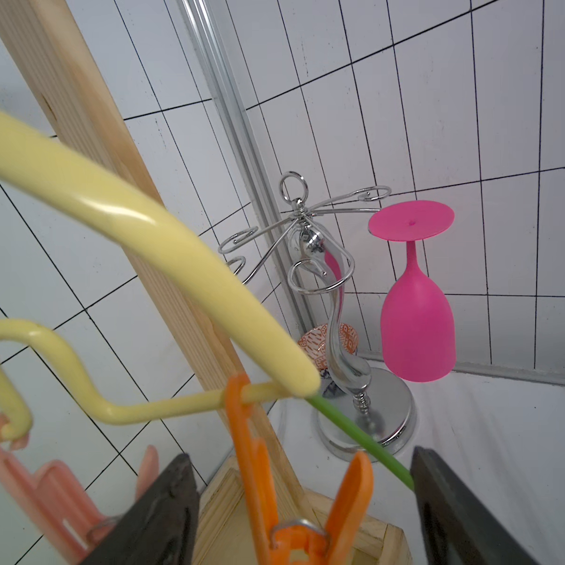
the stand at (348, 372) sideways correction	right 67 mm
the stand at (348, 372) ahead of fingertips along the approach axis	257 mm
sideways offset of the goblet at (416, 323) from fingertips	right 121 mm
the goblet at (416, 323) distance to camera	321 mm
